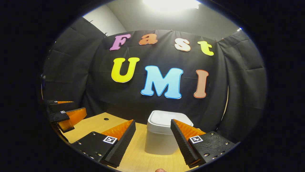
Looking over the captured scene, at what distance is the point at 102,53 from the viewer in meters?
0.733

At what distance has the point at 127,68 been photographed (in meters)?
0.690

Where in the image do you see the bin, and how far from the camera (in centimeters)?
[161,136], 24.6 centimeters

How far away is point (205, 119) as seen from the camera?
1.952 ft

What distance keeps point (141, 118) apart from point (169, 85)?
1.486 feet

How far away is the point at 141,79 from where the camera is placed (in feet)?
2.198

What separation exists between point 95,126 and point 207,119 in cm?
105.6

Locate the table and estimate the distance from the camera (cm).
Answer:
[95, 124], 44.1 cm

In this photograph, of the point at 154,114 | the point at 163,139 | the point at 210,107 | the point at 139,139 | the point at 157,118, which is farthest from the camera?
the point at 210,107

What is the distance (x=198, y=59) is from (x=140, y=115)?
86.1 cm

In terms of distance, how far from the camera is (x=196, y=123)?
0.627 metres

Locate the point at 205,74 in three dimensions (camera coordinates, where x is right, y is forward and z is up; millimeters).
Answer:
(499, 593, 155)

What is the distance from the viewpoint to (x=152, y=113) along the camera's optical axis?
0.394 metres

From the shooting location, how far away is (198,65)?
0.609 m

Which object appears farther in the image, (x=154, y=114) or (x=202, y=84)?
(x=202, y=84)

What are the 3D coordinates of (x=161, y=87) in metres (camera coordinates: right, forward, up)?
(0.068, 0.624, 0.010)

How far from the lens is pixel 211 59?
58.9 cm

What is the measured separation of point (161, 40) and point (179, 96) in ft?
2.306

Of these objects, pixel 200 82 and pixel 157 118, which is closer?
pixel 157 118
